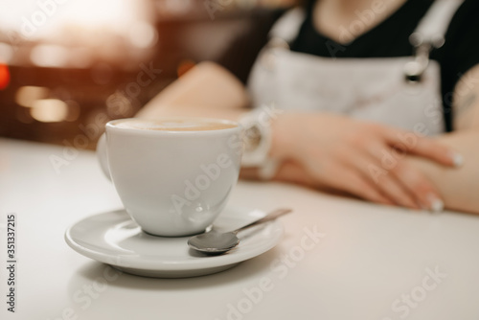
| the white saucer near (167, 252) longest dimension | 143 mm |
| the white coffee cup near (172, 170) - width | 95 mm |
